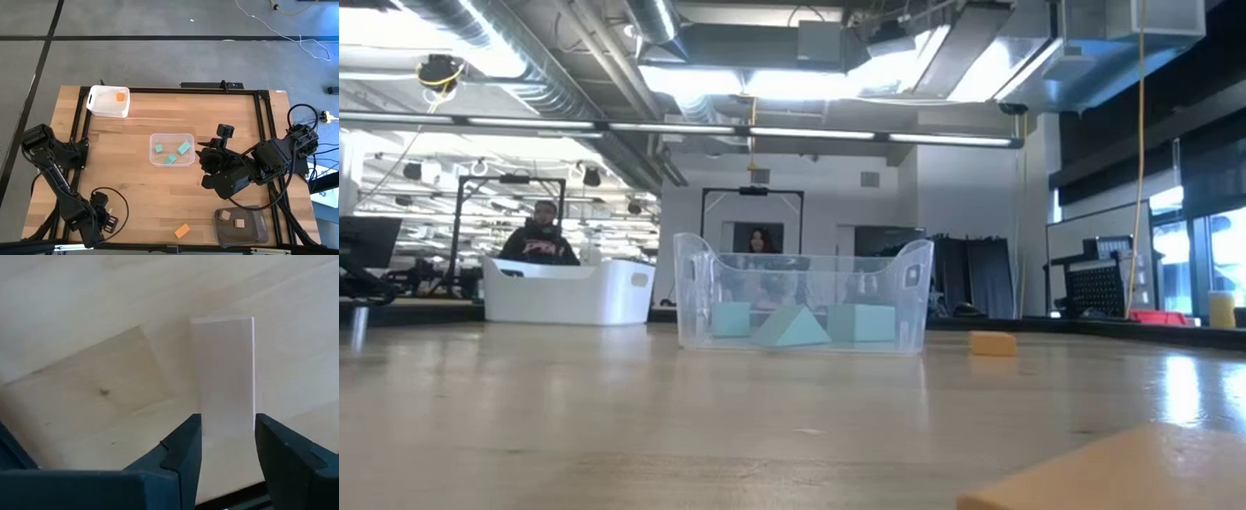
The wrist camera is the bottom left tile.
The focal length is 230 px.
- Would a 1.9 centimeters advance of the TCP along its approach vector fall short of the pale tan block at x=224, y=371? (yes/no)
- yes
